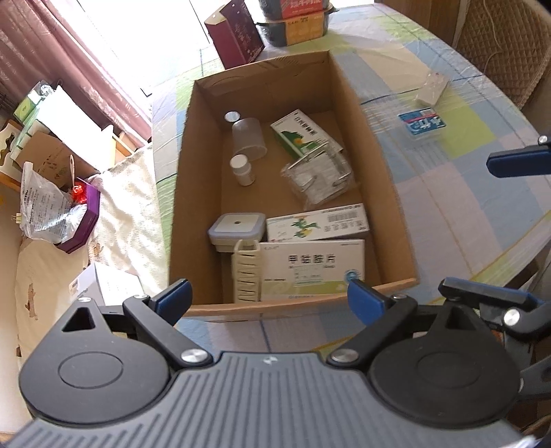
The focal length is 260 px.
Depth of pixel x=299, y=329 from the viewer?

roughly 29.1 cm

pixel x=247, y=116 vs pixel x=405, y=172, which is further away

pixel x=247, y=116

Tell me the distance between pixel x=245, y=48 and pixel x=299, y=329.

roughly 55.1 cm

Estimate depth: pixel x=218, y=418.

roughly 3.8 cm

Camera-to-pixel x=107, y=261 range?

roughly 72.7 cm

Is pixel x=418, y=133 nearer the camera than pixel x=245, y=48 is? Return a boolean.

true

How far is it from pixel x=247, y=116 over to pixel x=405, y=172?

roughly 27.4 cm

